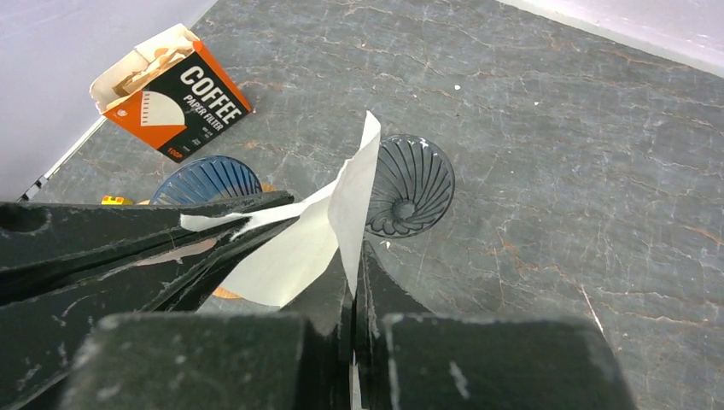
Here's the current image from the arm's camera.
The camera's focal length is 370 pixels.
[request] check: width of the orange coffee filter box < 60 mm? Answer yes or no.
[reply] no
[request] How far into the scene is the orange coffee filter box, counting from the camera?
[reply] ~443 mm
